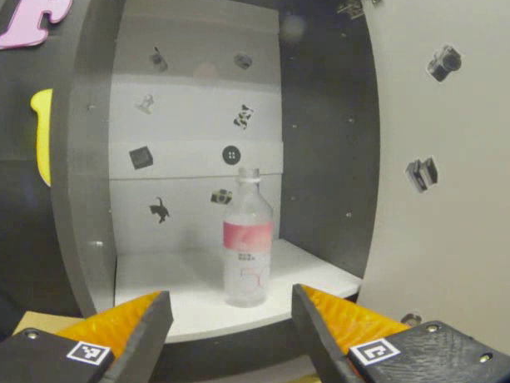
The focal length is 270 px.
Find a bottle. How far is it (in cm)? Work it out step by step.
Position in the image: (247, 241)
Endpoints: (222, 238), (272, 238)
Apparent size = 272 - 222 = 50 px
Real size ≈ 6.2 cm
Distance from the camera = focal length × real size / apparent size = 270 × 6.2 / 50 = 33.5 cm
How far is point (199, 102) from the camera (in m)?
0.525
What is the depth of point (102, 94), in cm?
35.1
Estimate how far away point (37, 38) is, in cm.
53.3
